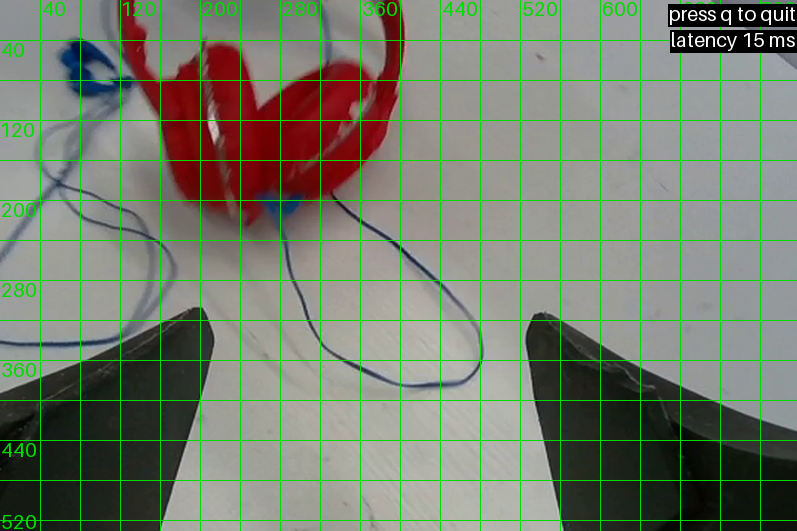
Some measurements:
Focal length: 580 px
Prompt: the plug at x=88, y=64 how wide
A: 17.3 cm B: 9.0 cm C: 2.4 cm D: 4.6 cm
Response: D

